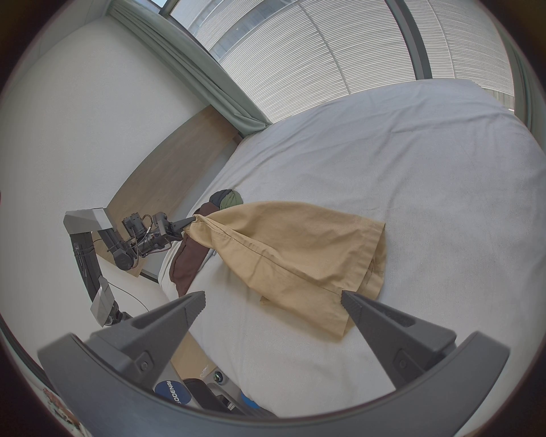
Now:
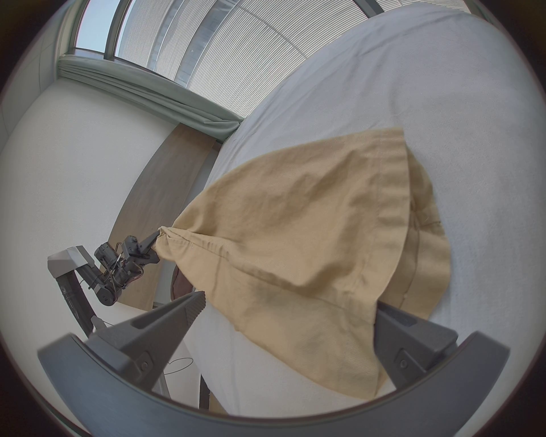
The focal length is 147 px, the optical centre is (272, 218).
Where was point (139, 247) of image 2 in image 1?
[173, 226]
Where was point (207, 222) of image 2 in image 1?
[249, 227]
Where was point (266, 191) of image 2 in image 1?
[305, 228]
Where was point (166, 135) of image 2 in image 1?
[194, 112]
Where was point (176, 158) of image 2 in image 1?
[197, 138]
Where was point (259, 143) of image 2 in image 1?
[289, 166]
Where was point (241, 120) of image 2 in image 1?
[268, 124]
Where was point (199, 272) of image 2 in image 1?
[240, 261]
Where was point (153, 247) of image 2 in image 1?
[187, 229]
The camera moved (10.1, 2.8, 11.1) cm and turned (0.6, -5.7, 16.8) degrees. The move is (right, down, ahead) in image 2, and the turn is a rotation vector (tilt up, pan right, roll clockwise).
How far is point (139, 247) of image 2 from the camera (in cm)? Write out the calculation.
Same point in image 1: (173, 226)
Lens distortion: too large to triangulate
Depth: about 28.0 cm
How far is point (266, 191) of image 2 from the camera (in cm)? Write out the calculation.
Same point in image 1: (305, 228)
Lens distortion: small
Without the rotation = (305, 228) rotated by (-0.6, 5.7, -16.8) degrees = (322, 217)
Shift in x = 322 - 266 = 56 px
Pixels from centre = 322 - 272 = 50 px
Depth = (focal length * move right - pixels from centre * move ahead) / shift = (147 * 10.1 - 50 * 11.1) / 56 = (1484.7 - 555) / 56 = 929.7 / 56 = 16.6 cm
